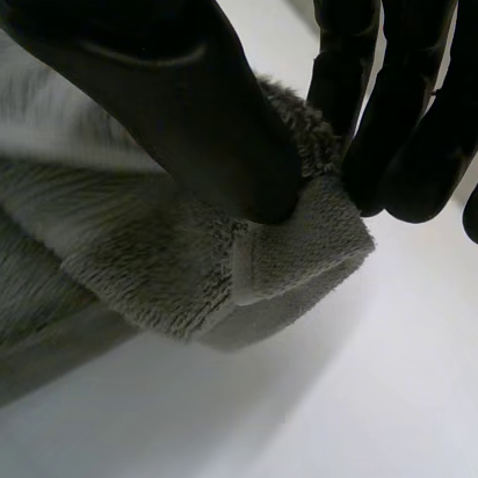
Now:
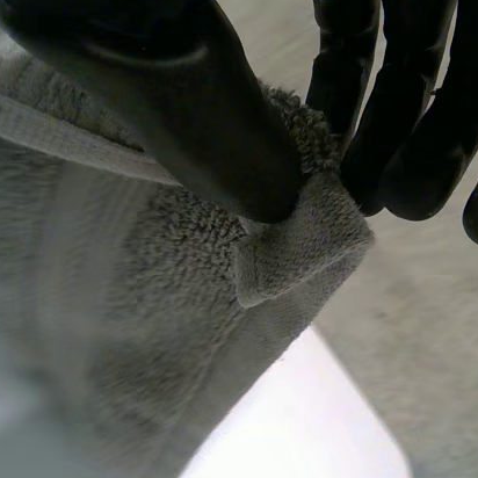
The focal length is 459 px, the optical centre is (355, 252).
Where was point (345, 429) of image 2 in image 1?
out of view
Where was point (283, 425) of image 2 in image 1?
[447, 293]
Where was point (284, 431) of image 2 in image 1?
[449, 300]
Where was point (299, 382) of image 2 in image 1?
[450, 250]
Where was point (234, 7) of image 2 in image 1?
out of view
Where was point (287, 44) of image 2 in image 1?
out of view
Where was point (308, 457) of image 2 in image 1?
out of view
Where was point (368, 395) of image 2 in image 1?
out of view
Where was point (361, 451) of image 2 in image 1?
out of view
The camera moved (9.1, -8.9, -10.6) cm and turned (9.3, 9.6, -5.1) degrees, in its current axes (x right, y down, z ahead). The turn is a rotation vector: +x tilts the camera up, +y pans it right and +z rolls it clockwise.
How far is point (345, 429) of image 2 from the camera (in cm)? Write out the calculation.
Match in image 1: out of view, so can't triangulate
Estimated depth ≈ 64.1 cm
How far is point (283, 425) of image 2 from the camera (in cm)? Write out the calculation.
Match in image 1: (447, 293)
Lens distortion: small
Without the rotation = (447, 293) rotated by (-9.3, -9.6, 5.1) degrees = (363, 373)
Shift in x = 363 - 283 = 80 px
Pixels from centre = 363 - 355 = 8 px
Depth = (focal length · move right - pixels from centre · move ahead) / shift = (459 · 9.1 - 8 · (-10.6)) / 80 = (4176.9 - (-84.8)) / 80 = 4261.7 / 80 = 53.3 cm
